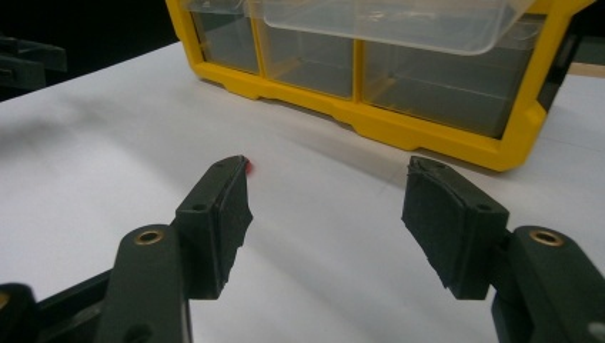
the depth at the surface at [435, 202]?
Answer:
0.088 meters.
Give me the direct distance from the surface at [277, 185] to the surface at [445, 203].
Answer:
0.172 meters.
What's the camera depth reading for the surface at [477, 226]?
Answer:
0.073 meters.
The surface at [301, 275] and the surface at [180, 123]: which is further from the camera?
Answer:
The surface at [180, 123].
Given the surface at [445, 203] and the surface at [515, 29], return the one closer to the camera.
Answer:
The surface at [445, 203].
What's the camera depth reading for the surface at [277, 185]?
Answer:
0.246 meters.
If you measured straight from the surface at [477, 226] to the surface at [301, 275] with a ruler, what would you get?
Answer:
0.126 meters.
